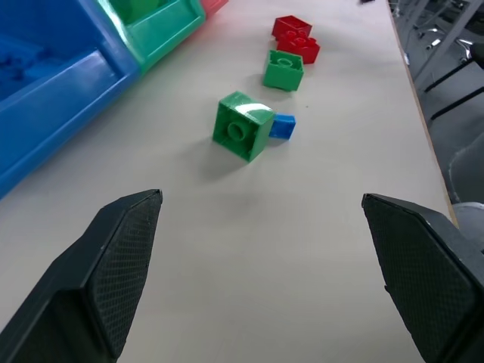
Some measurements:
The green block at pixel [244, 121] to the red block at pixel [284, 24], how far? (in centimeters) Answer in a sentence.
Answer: It's about 18.7 centimetres.
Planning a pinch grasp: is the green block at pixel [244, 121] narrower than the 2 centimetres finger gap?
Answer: No.
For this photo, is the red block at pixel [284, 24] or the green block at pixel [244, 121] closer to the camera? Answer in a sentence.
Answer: The green block is the nearer one.
